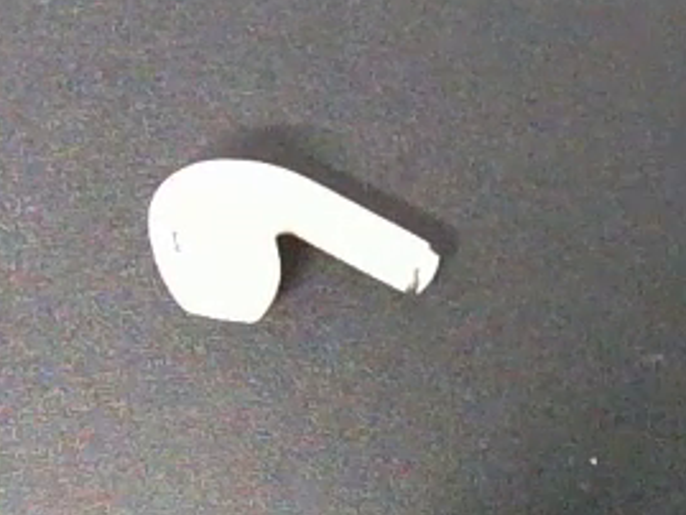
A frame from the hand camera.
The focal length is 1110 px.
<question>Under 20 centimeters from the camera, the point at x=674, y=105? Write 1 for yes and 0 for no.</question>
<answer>1</answer>
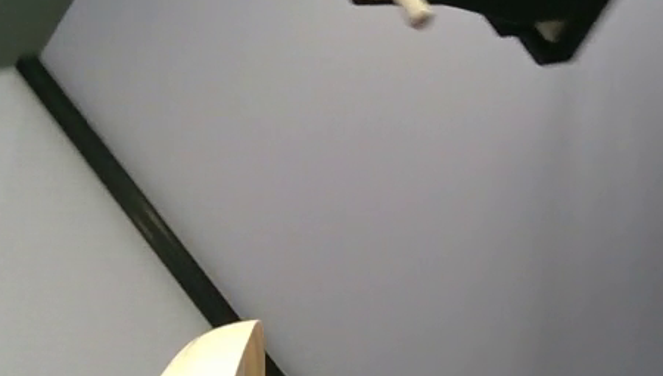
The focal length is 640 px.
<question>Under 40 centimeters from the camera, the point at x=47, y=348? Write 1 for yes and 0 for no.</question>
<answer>0</answer>
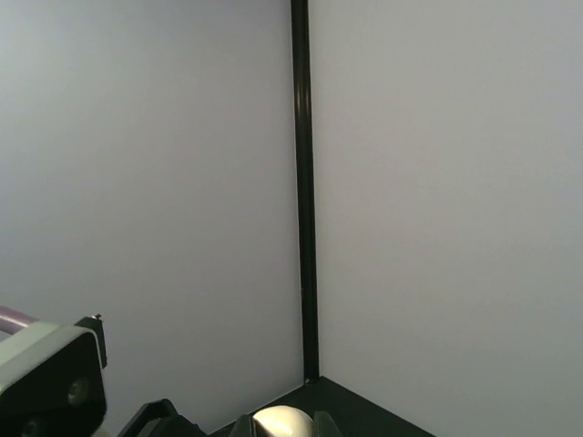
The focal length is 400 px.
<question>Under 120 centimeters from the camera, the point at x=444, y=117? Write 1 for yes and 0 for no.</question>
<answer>1</answer>
